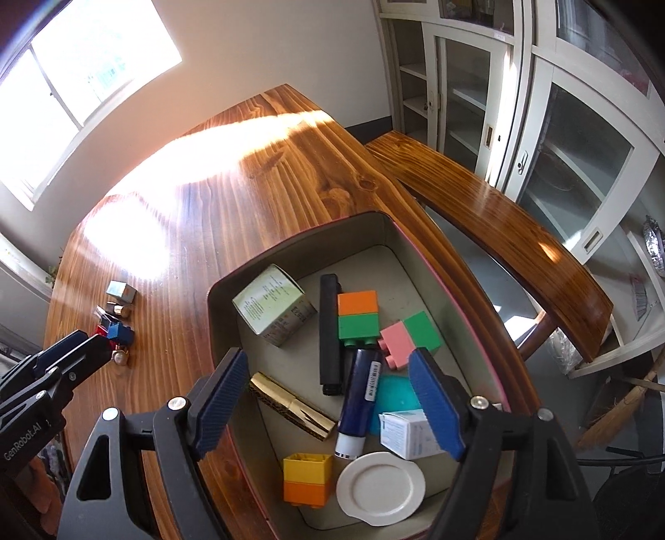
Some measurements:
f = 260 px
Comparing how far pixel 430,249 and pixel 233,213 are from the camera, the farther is pixel 233,213.
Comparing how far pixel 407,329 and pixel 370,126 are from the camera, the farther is pixel 370,126.
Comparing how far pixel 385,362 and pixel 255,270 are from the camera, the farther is pixel 255,270.
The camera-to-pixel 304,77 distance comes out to 95 centimetres.
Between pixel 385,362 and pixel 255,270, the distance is 13 centimetres.
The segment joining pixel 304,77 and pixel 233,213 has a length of 111 centimetres.
